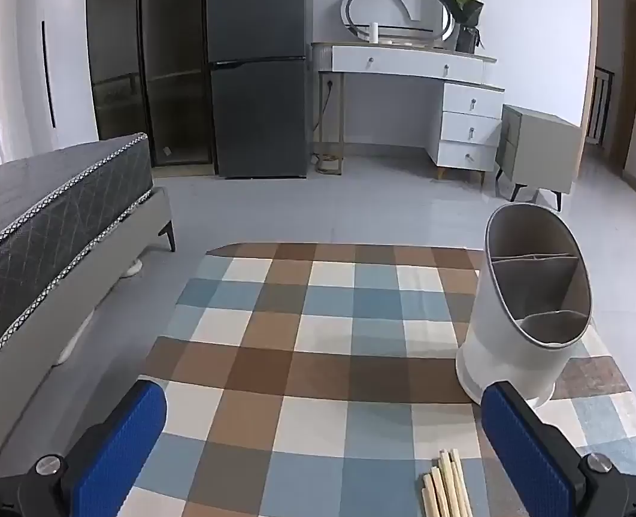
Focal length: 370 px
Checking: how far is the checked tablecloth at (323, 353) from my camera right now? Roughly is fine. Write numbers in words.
forty centimetres
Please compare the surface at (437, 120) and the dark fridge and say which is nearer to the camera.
the dark fridge
